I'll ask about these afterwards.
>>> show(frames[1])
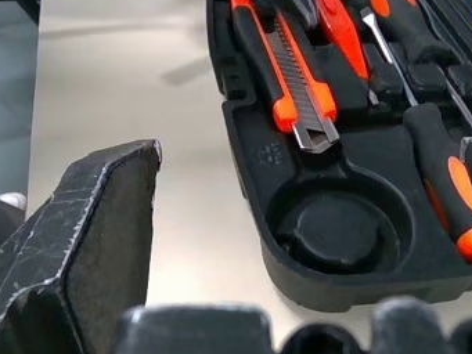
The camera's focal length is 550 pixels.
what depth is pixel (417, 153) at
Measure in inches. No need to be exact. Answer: The distance from the camera to pixel (417, 153) comes out to 10 in.
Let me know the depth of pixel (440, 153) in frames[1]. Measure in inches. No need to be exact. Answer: The z-distance from the camera to pixel (440, 153) in frames[1] is 10 in.
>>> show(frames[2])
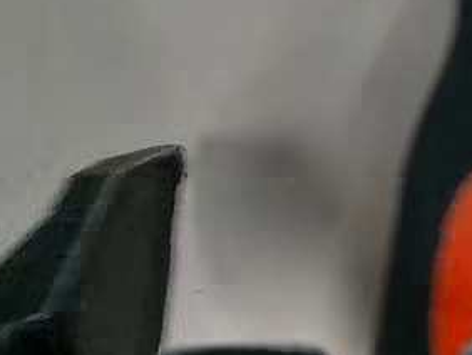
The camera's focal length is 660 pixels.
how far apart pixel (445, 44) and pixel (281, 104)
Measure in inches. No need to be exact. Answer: The 3D distance between pixel (445, 44) and pixel (281, 104) comes to 1 in.
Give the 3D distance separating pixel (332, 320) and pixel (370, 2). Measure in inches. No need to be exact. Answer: Measured point to point, pixel (332, 320) and pixel (370, 2) are 2 in apart.
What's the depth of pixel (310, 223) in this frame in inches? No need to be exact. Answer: Looking through the camera, pixel (310, 223) is about 4 in away.
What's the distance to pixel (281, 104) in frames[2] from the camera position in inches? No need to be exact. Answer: In camera coordinates, pixel (281, 104) in frames[2] has a depth of 4 in.
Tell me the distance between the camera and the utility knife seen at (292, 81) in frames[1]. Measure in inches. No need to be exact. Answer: Looking through the camera, the utility knife seen at (292, 81) in frames[1] is about 11 in away.
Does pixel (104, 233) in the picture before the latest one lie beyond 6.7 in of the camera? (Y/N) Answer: N
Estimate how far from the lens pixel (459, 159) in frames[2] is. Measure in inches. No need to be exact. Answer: The range from the camera to pixel (459, 159) in frames[2] is 4 in.
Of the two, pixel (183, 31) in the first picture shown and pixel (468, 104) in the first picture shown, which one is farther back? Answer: Of the pair pixel (183, 31) in the first picture shown and pixel (468, 104) in the first picture shown, the one farther out is pixel (183, 31) in the first picture shown.
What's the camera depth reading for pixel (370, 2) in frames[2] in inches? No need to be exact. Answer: Pixel (370, 2) in frames[2] appears at a camera distance of 4 in.
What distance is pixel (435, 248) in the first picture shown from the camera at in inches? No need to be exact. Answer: Along the camera's viewing axis, pixel (435, 248) in the first picture shown is 9 in out.
